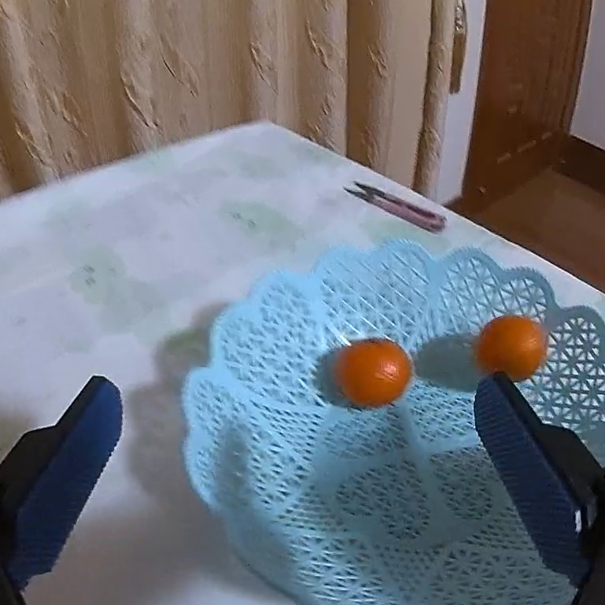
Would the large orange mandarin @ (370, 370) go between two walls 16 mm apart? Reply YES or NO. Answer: NO
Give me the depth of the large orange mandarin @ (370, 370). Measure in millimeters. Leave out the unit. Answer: 231
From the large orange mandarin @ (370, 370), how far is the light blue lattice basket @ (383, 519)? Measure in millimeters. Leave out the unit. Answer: 74
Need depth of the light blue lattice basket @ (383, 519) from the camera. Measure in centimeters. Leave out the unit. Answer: 19
